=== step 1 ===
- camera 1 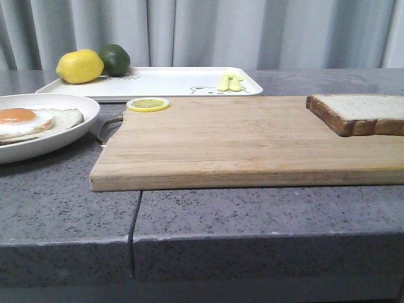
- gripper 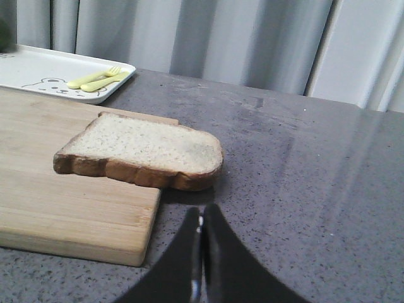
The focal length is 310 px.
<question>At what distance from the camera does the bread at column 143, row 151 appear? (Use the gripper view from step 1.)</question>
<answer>0.280 meters</answer>
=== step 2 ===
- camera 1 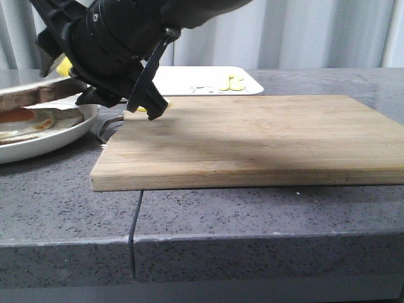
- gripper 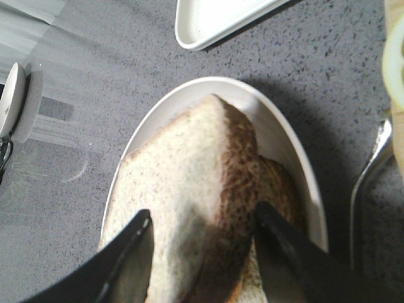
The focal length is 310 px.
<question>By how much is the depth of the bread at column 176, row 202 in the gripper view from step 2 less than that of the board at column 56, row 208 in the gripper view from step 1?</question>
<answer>0.076 meters</answer>
